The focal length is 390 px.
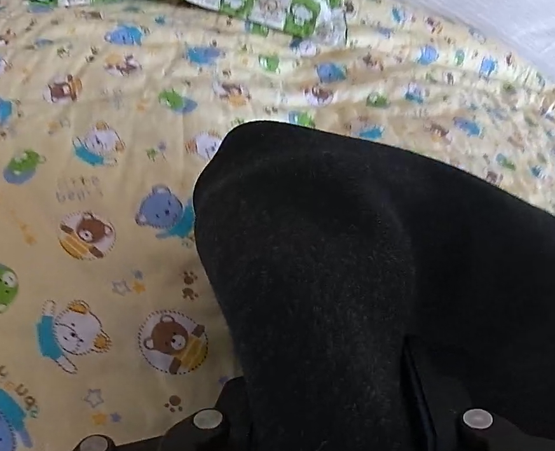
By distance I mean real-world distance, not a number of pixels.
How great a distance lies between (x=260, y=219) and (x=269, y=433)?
0.206ft

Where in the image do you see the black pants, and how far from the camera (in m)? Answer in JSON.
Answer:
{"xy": [381, 299], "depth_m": 0.107}

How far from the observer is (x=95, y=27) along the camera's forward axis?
0.951ft

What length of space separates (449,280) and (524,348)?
43 millimetres

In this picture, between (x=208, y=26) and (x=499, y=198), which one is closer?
(x=499, y=198)

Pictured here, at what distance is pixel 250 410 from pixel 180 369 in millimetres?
87

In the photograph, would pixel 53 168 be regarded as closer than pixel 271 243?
No

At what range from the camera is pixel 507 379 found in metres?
0.12

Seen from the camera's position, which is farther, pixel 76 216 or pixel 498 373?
pixel 76 216

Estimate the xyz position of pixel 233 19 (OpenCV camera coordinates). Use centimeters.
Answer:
(-5.3, -21.5, 37.0)

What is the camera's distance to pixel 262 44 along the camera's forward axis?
0.36 metres

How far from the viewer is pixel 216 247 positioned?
0.393 ft

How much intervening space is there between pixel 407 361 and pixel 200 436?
0.06m

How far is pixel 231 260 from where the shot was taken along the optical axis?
11.3 centimetres

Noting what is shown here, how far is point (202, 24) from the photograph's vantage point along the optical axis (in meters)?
0.35

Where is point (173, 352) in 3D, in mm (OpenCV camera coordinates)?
(-48, 55, 164)

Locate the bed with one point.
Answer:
[0,211]

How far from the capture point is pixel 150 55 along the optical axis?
286 millimetres

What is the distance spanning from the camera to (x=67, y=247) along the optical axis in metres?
0.18
